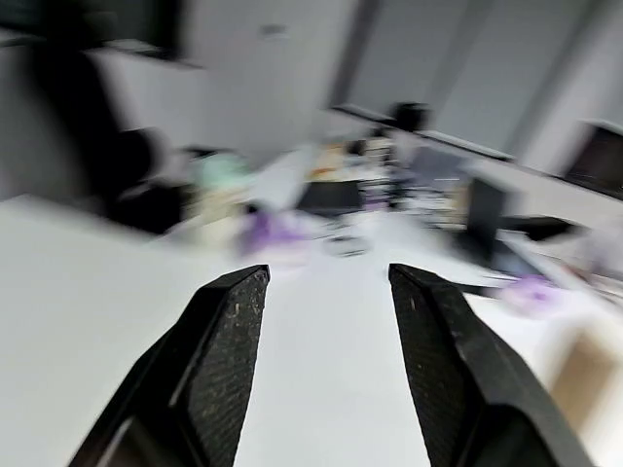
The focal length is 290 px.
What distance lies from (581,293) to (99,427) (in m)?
1.169

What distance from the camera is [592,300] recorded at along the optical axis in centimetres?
85.8

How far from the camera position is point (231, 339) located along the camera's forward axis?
0.225ft

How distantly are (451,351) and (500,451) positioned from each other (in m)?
0.018

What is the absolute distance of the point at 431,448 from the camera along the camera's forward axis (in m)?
0.068

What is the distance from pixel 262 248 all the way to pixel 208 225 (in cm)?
9.8

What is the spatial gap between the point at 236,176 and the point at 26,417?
1.274 ft

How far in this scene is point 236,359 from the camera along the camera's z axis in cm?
7.1

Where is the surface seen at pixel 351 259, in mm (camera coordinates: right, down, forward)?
(70, 14, 679)

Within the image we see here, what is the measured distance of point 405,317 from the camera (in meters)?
0.084

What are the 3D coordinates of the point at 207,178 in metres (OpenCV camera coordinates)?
(-0.179, -0.118, 0.464)

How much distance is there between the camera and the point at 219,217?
50.4 centimetres

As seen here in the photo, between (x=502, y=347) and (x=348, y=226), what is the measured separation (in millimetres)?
802

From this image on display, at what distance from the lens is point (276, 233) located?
0.539 m

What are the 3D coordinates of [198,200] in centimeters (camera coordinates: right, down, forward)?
(-20.1, -8.5, 47.9)

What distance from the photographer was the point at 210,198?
0.477 meters

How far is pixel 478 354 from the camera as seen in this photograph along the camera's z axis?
5.7cm
